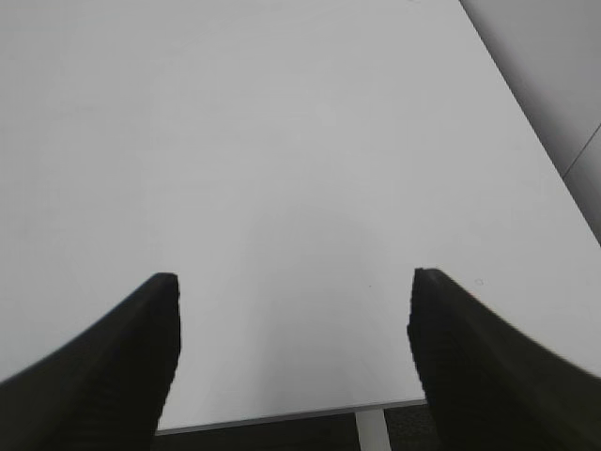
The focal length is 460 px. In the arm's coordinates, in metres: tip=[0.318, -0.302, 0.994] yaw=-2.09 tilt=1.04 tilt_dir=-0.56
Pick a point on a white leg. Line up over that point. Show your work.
White leg: pixel (371, 427)
Going straight down, the gripper lands at: (273, 445)
Error right in the image ≈ 0.072 m
Error up in the image ≈ 0.013 m
Image right, in the arm's axes = (cos(yaw), sin(yaw)) = (cos(-2.09), sin(-2.09)) = (-0.496, -0.868)
Image up, in the arm's axes = (-sin(yaw), cos(yaw)) = (0.868, -0.496)
Move = error right × image right + error up × image up = 0.072 × (-0.496, -0.868) + 0.013 × (0.868, -0.496) = (-0.024, -0.069) m
Goal = tip + move = (0.318, -0.302) + (-0.024, -0.069) = (0.294, -0.371) m
Length of the move = √((-0.024)² + (-0.069)²) = 0.073 m
Lined up before the move (within 0.02 m)? 0.073 ≥ 0.02, so no
